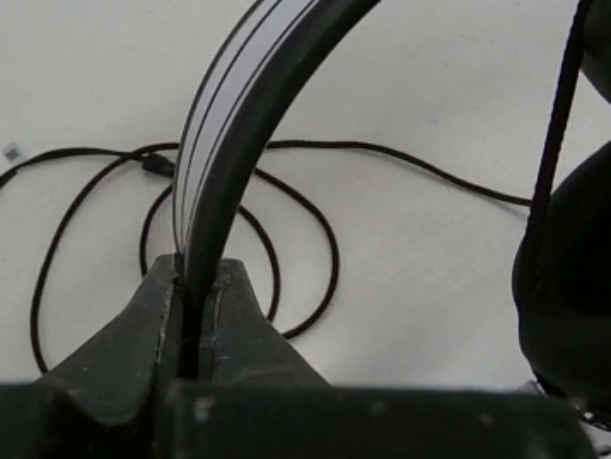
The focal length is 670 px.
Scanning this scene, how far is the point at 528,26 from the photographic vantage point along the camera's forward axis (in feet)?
1.625

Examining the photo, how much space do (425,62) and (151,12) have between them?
0.663 feet

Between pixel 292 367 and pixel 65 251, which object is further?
pixel 65 251

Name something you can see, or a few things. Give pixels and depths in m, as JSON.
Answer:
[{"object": "headband", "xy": [261, 58], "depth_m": 0.115}]

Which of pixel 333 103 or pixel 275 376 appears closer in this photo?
pixel 275 376

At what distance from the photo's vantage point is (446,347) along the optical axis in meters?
0.393

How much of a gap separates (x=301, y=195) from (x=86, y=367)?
347 mm

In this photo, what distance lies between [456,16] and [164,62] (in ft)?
0.705

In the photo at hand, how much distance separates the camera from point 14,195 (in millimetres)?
412

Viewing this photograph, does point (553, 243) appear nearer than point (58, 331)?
Yes

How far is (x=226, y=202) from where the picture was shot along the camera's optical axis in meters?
0.113

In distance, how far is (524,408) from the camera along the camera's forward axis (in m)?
0.036

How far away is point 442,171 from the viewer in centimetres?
43.7

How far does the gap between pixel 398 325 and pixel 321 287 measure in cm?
4.9

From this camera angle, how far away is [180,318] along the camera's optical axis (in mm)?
106

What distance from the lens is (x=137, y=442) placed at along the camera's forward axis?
0.050 metres

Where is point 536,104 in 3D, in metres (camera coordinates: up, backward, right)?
(0.085, -0.467, 0.155)

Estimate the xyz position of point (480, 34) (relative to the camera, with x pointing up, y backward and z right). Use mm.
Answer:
(140, -489, 124)
